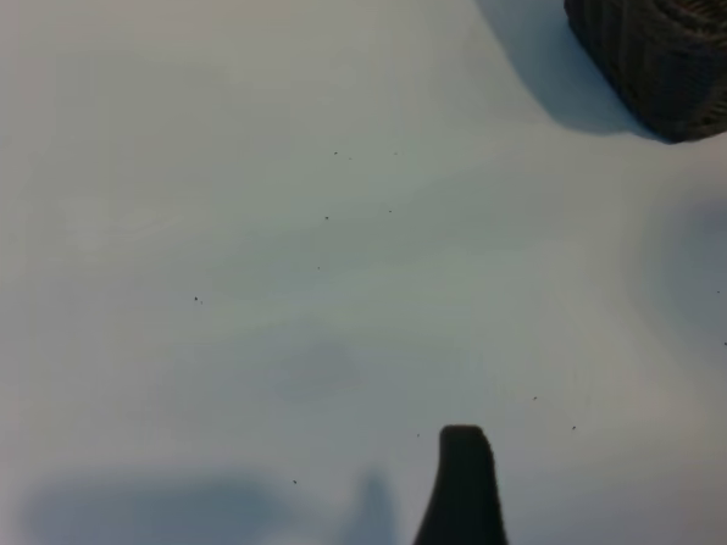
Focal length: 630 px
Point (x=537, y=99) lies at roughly 430 mm from the camera.
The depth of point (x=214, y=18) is 471 mm.
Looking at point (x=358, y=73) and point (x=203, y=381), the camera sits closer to point (x=203, y=381).
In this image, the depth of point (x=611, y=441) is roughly 313 mm.
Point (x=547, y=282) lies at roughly 357 mm from the camera.
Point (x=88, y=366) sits 332 mm from the camera.
